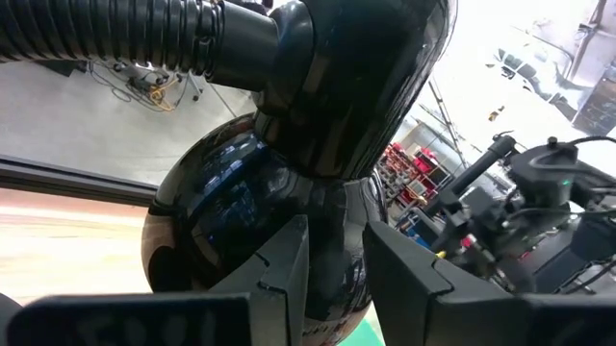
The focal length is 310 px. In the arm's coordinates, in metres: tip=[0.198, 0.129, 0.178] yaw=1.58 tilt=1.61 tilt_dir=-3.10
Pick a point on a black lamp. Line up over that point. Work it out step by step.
Black lamp: pixel (288, 192)
Spot straight below the gripper: (330, 239)
Offset right in the image ≈ -0.021 m
Offset up in the image ≈ 0.006 m
Image right, in the arm's axes = (cos(yaw), sin(yaw)) = (cos(1.58), sin(1.58)) = (-0.009, 1.000)
Image up, in the arm's axes = (-sin(yaw), cos(yaw)) = (-1.000, -0.009)
Move = offset right × image right + offset up × image up = -0.021 × (-0.009, 1.000) + 0.006 × (-1.000, -0.009) = (-0.006, -0.021) m
Target = tip + move = (0.198, 0.129) + (-0.006, -0.021) = (0.192, 0.108) m
Distance to move = √((-0.006)² + (-0.021)²) = 0.022 m
Lined up already (within 0.02 m)? 0.022 ≥ 0.02, so no
